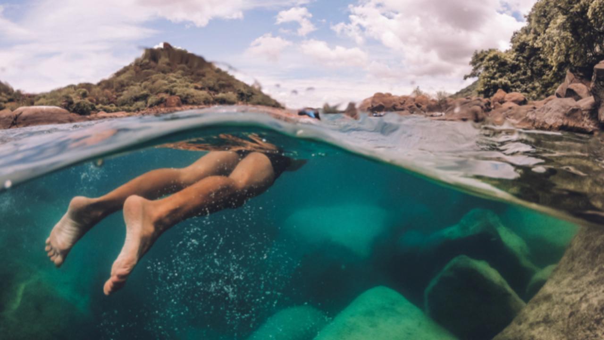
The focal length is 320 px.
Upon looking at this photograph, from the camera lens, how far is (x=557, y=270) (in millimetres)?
5965

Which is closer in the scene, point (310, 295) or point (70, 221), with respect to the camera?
point (70, 221)

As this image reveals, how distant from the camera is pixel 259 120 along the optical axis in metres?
8.11

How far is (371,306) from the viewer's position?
645cm

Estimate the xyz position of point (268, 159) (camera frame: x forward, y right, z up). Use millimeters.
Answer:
(9383, -975, 293)

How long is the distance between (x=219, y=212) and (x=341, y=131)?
4.31 m

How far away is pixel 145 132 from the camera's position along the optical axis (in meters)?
8.12

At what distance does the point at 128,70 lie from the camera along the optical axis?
3003 cm

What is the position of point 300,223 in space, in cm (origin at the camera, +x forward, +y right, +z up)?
(1008, -4, -166)

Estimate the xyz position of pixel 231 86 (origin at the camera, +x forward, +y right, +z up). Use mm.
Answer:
(22250, -4800, 5705)

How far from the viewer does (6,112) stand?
763 inches

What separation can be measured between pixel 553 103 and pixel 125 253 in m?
20.0

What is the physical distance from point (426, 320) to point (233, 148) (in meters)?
6.59

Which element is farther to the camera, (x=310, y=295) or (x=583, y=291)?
(x=310, y=295)

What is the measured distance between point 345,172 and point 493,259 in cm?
689

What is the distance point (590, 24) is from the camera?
20.3 m

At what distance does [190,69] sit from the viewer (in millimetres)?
25078

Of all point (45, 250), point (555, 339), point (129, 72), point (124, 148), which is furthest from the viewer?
point (129, 72)

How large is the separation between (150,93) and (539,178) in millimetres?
25170

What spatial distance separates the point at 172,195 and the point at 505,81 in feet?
107

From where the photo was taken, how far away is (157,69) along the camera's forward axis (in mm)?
26812

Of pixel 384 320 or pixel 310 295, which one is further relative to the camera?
pixel 310 295

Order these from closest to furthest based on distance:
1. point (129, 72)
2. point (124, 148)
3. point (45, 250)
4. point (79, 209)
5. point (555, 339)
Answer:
point (555, 339), point (79, 209), point (45, 250), point (124, 148), point (129, 72)
